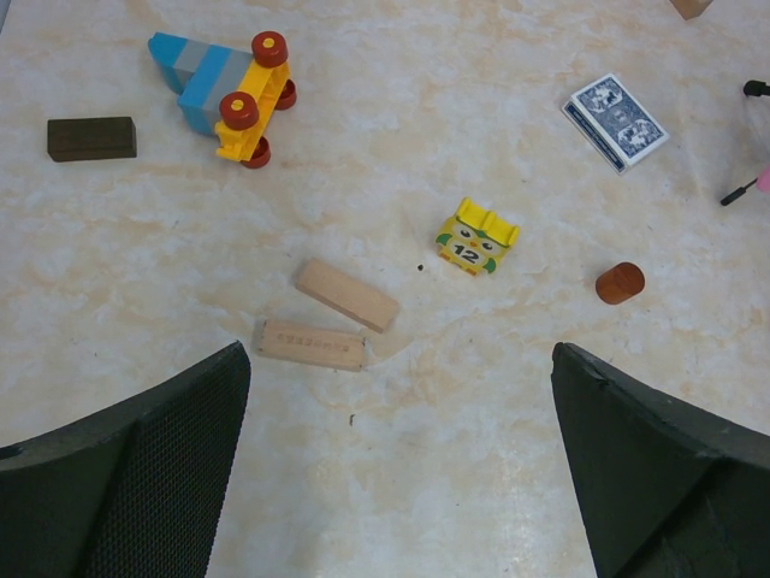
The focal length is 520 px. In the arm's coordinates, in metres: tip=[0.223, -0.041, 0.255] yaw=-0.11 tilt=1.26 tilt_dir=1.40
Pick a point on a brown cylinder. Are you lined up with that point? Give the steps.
Brown cylinder: at (620, 282)
Going straight down, the gripper lands at: (336, 441)
Gap right in the image ≈ 0.223 m
Gap up in the image ≈ 0.128 m
Image right, in the arm's axes = (cos(yaw), sin(yaw)) = (cos(-0.11), sin(-0.11)) = (0.994, -0.110)
Image up, in the arm's axes = (-sin(yaw), cos(yaw)) = (0.110, 0.994)
Move = gap right * image right + gap up * image up = 0.223 * (0.994, -0.110) + 0.128 * (0.110, 0.994) = (0.236, 0.103) m
New position = tip + move = (0.223, -0.041) + (0.236, 0.103) = (0.459, 0.062) m
Distance to move = sqrt(0.236^2 + 0.103^2) = 0.257 m
Lined up (within 0.02 m)? 0.257 >= 0.02, so no
